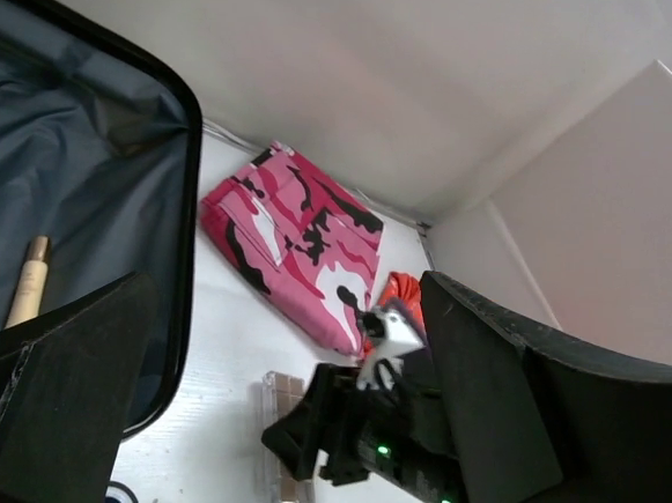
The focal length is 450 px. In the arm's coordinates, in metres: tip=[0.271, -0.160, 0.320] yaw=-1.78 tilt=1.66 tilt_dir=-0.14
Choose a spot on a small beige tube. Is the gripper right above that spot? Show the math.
Small beige tube: at (28, 297)
Going straight down, the gripper lands at: (29, 496)
Gap right in the image ≈ -0.061 m
Gap up in the image ≈ 0.135 m
Image right, in the arm's axes = (cos(yaw), sin(yaw)) = (cos(-1.78), sin(-1.78)) = (-0.208, -0.978)
Image up, in the arm's axes = (-sin(yaw), cos(yaw)) = (0.978, -0.208)
Move = gap right · image right + gap up · image up = -0.061 · (-0.208, -0.978) + 0.135 · (0.978, -0.208) = (0.145, 0.032) m
Goal = tip + move = (0.271, -0.160) + (0.145, 0.032) = (0.416, -0.128) m
Distance to move = √(0.145² + 0.032²) = 0.148 m
Lined up (within 0.02 m)? 0.148 ≥ 0.02, so no
